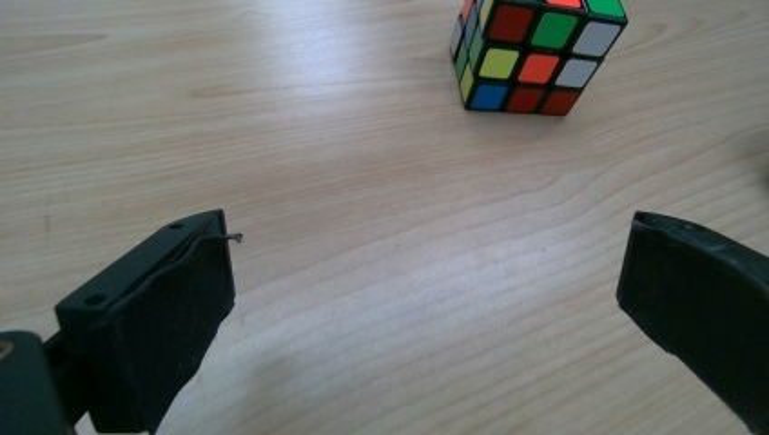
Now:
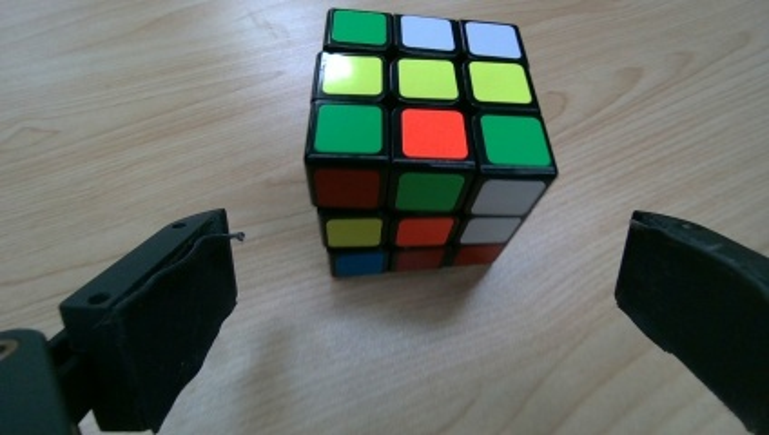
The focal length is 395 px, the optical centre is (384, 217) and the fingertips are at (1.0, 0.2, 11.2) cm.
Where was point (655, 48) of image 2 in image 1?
[675, 14]
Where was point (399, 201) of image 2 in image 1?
[534, 37]
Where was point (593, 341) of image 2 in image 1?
[630, 162]
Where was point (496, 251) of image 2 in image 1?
[573, 98]
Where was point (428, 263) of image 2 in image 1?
[528, 105]
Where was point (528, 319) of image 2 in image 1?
[589, 146]
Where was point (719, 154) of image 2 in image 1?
[717, 80]
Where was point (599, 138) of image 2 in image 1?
[633, 62]
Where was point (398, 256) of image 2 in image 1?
[514, 92]
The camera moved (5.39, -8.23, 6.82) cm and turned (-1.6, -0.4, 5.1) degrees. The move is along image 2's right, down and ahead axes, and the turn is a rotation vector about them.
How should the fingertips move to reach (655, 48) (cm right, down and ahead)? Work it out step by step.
Same point in image 1: (675, 14)
Lens distortion: small
With the camera's turn undone = (675, 14) rotated by (1.6, 0.4, -5.1) degrees = (664, -27)
Disparity in y = -27 − 48 = -75 px
Pixels from centre = -27 − 217 = -244 px
Depth = (focal length × move down − pixels from centre × move ahead) / disparity = (395 × (-8.23) − (-244) × 6.82) / (-75) = (-3250.85 − (-1664.08)) / (-75) = -1586.77 / (-75) = 21.2 cm
Right of the camera ≈ 14.8 cm
Down from the camera ≈ -9.2 cm
Offset = (right, down, depth) − fingertips = (14.8, -9.2, 21.2) − (1.0, 0.2, 11.2) = (13.8, -9.4, 10.0) cm
Is that point where the fingertips would close? no
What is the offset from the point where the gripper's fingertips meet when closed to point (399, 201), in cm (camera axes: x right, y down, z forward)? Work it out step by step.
Same point in image 1: (534, 37)
Lens distortion: small
With the camera's turn undone = (534, 37) rotated by (1.6, 0.4, -5.1) degrees = (522, 10)
Disparity in y = 10 − 201 = -191 px
Pixels from centre = 10 − 217 = -207 px
Depth = (focal length × move down − pixels from centre × move ahead) / disparity = (395 × (-8.23) − (-207) × 6.82) / (-191) = (-3250.85 − (-1411.74)) / (-191) = -1839.11 / (-191) = 9.6 cm
Right of the camera = (x − centre x) × depth / focal length = (399 − 384) × 9.6 / 395 = 0.4 cm
Down from the camera = (y − centre y) × depth / focal length = (201 − 217) × 9.6 / 395 = -0.4 cm
Offset = (right, down, depth) − fingertips = (0.4, -0.4, 9.6) − (1.0, 0.2, 11.2) = (-0.6, -0.6, -1.6) cm
Is that point where the fingertips would close? maybe
